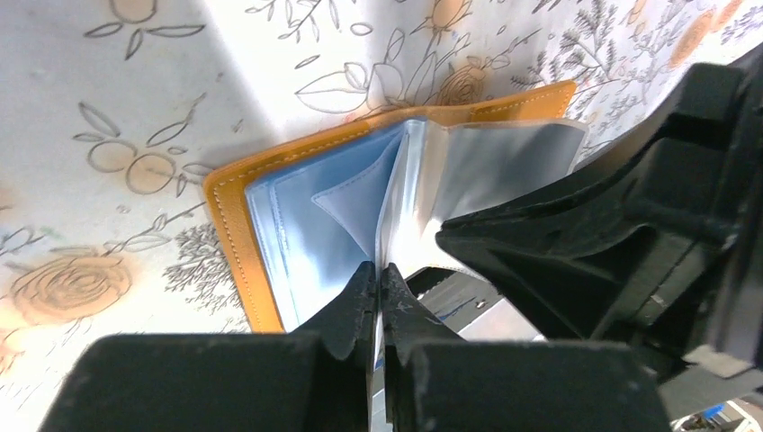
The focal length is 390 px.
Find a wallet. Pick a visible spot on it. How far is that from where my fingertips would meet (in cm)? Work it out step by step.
Where the fingertips would meet: at (377, 269), depth ~ 14.9 cm
Wallet: at (340, 200), depth ~ 14.7 cm
Ahead = object depth - fingertip depth = 14.7 - 14.9 = -0.2 cm
Right of the fingertips ~ -1.4 cm
Down from the fingertips ~ -2.6 cm
Distance = sqrt(ahead**2 + right**2 + down**2) = sqrt((-0.2)**2 + (-1.4)**2 + (-2.6)**2) = 3.0 cm
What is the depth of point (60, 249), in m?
0.101
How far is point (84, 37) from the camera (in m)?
0.077
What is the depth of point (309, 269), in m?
0.160
